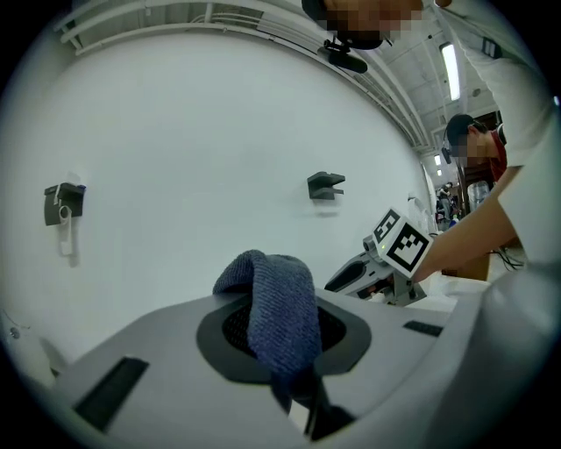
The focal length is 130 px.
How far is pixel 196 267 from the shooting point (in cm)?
37.5

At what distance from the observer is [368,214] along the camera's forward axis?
809mm

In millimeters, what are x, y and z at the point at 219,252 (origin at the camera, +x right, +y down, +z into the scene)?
(-204, 100, 412)

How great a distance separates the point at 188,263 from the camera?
0.36 meters

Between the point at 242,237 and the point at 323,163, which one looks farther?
the point at 323,163

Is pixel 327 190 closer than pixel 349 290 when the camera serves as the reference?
No

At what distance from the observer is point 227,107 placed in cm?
44.9

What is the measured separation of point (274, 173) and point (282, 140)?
183 millimetres

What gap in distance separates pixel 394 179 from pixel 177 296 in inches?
74.72

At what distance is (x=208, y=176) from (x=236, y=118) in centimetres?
29.8

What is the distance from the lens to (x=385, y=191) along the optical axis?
0.98m

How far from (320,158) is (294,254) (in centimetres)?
51.7

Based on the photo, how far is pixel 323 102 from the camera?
750 mm

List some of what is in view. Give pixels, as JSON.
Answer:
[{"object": "dark blue cloth", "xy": [278, 309]}]

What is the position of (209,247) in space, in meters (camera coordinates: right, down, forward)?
(-0.233, 0.084, 0.400)

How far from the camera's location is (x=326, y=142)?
2.269 feet

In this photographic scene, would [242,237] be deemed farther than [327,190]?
No

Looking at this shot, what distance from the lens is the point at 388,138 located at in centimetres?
129.4
